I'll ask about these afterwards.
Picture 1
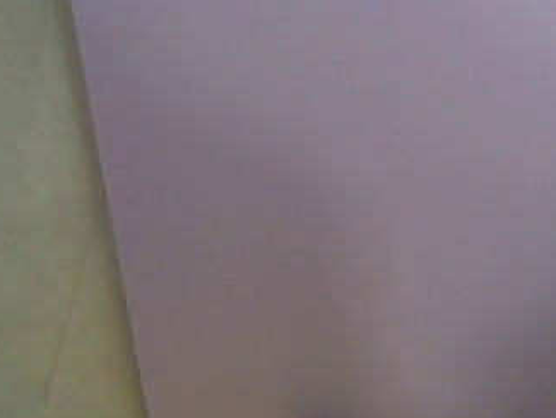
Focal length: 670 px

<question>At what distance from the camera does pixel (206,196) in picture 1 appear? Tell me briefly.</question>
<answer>0.077 m.</answer>
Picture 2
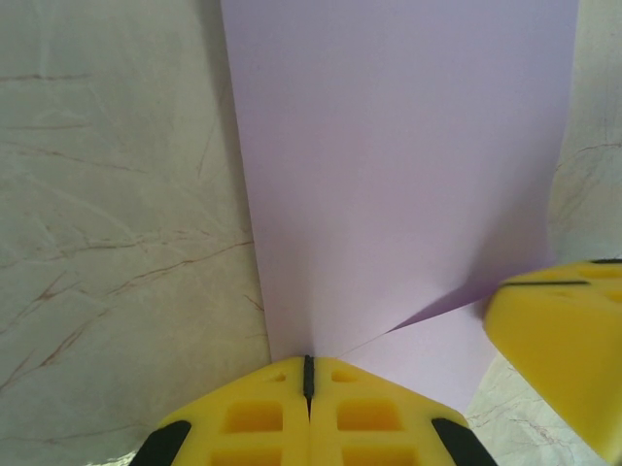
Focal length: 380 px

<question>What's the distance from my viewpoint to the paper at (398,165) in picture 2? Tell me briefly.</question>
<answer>Around 0.087 m.</answer>
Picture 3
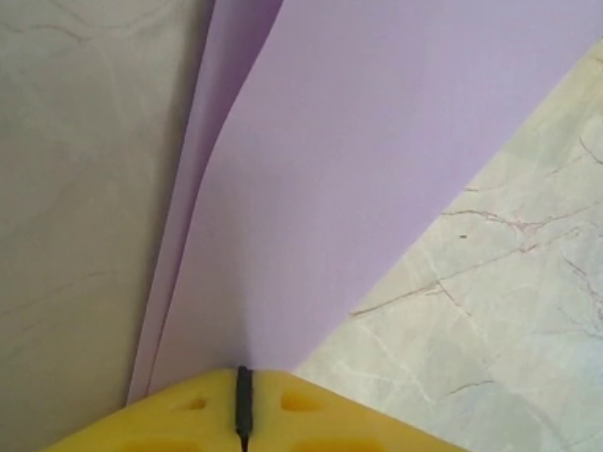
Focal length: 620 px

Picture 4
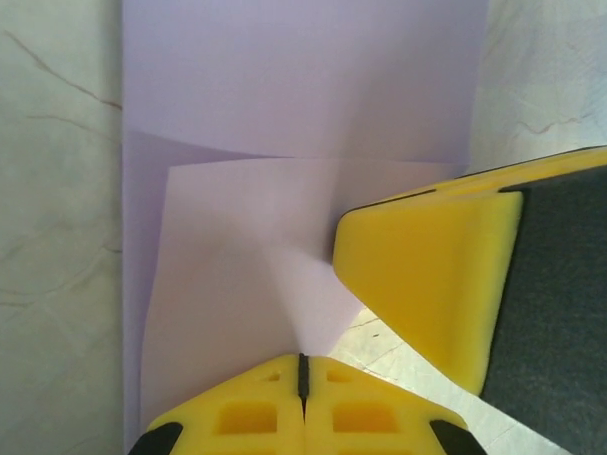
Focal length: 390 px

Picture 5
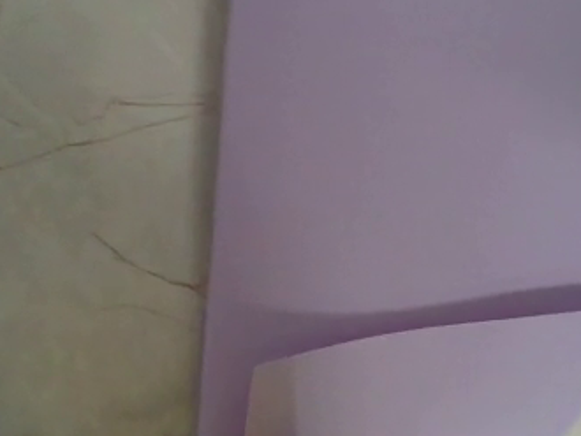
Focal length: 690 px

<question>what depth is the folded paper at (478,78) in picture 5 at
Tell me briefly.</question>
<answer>It's 0.109 m away.</answer>
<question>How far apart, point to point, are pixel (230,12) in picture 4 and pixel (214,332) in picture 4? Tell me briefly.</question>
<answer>About 0.059 m apart.</answer>
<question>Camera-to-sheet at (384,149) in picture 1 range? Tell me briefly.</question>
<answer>0.087 m.</answer>
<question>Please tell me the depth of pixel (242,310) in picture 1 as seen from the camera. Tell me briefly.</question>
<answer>Looks like 0.082 m.</answer>
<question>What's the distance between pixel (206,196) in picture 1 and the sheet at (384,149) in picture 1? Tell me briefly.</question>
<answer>Around 0.025 m, point to point.</answer>
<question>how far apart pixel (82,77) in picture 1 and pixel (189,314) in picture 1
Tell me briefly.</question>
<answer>Around 0.029 m.</answer>
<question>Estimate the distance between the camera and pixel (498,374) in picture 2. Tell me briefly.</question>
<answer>That's 0.143 m.</answer>
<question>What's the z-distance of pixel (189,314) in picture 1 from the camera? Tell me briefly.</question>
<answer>0.079 m or so.</answer>
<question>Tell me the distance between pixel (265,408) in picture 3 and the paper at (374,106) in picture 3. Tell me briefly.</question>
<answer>I'd say 0.044 m.</answer>
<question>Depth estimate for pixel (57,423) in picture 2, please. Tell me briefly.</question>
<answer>It's 0.068 m away.</answer>
